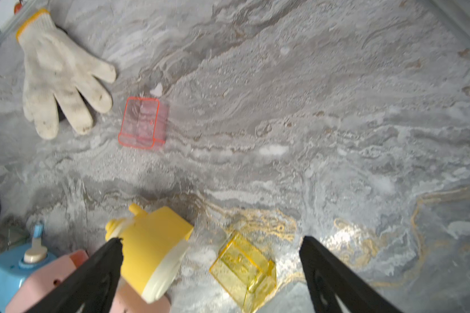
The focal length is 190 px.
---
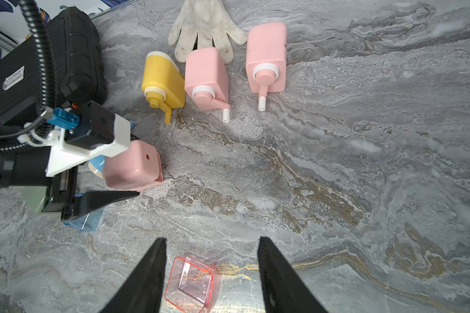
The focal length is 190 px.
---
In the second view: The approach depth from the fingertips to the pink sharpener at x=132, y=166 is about 16.3 cm.
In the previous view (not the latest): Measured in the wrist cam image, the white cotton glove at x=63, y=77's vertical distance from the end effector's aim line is 3.8 cm up.
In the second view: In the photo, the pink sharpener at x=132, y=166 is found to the left of the gripper.
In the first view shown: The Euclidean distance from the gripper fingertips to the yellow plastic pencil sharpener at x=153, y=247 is 11.7 cm.
